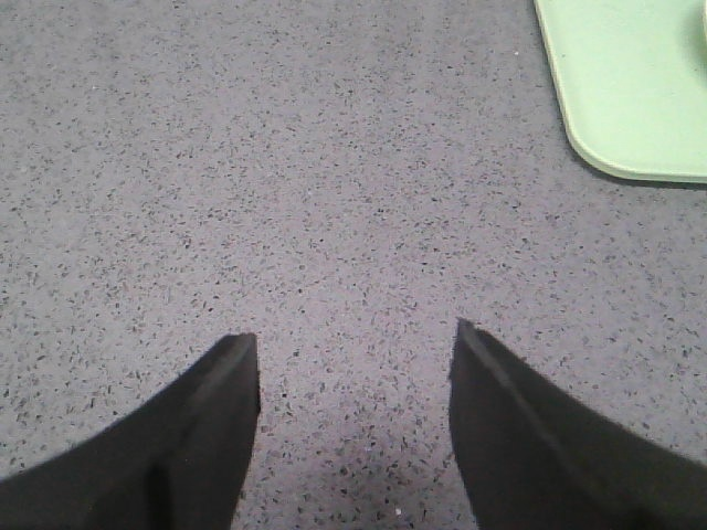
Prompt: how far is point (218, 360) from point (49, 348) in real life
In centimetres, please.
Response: 18.5 cm.

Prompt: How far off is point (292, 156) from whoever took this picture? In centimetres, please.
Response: 31.7 cm.

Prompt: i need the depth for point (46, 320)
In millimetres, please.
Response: 254 mm.

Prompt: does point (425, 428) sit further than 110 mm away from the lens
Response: Yes.

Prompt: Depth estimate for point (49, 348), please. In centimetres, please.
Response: 24.6 cm.

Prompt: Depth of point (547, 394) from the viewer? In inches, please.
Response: 3.4 in.

